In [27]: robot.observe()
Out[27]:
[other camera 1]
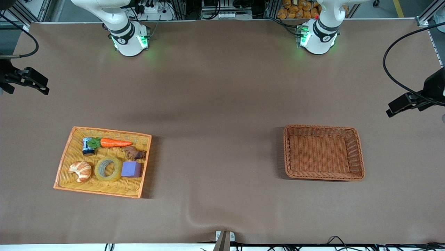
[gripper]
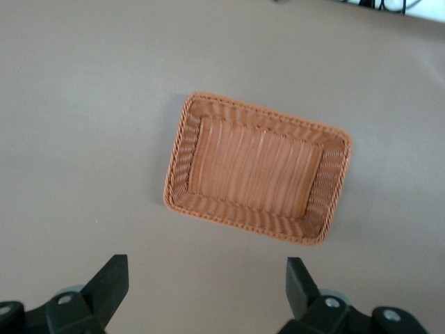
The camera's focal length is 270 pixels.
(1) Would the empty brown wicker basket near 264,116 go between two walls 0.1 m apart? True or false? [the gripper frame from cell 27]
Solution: false
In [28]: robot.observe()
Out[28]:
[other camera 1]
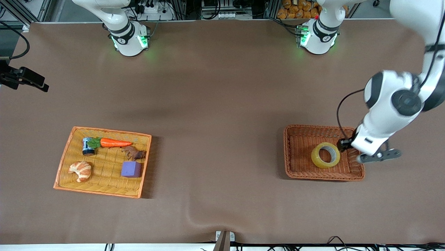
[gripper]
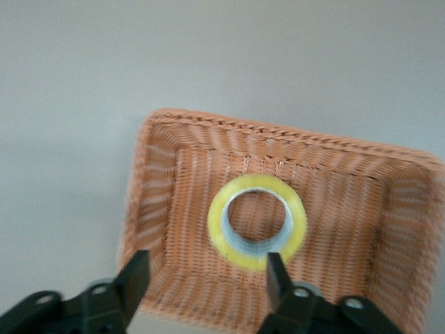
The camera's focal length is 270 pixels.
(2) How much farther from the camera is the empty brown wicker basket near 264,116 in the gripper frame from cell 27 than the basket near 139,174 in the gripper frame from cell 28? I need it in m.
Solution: 0.208 m
